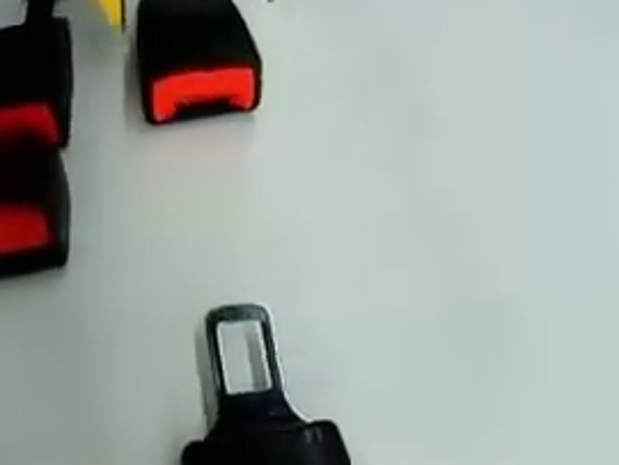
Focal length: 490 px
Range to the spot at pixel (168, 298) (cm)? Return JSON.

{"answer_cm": 16.6}

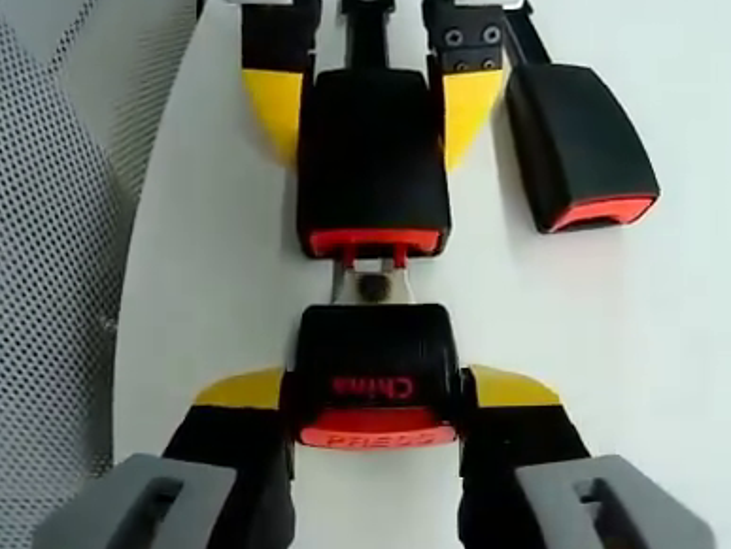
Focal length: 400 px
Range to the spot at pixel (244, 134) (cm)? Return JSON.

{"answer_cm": 16.1}

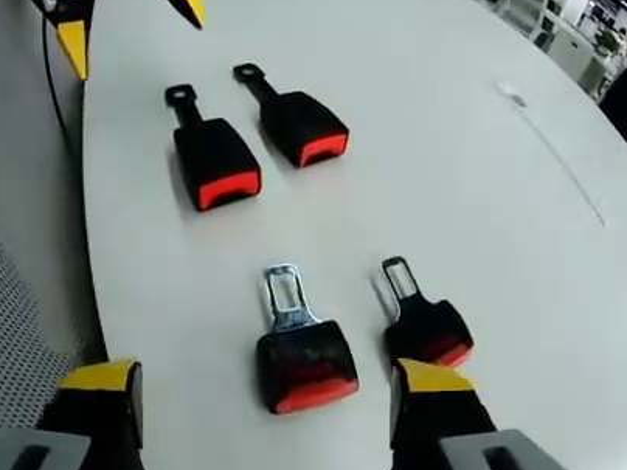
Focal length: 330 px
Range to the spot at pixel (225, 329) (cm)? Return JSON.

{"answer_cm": 18.3}

